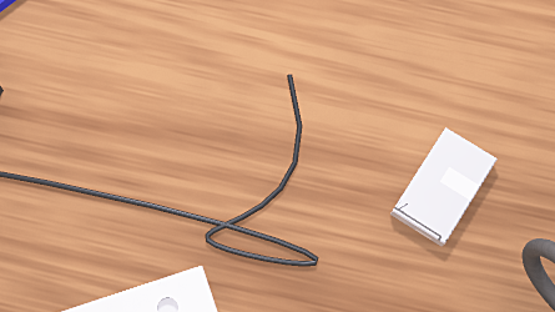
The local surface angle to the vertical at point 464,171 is 90 deg.
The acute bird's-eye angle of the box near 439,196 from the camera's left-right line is 57 deg.
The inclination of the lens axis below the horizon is 72 deg.
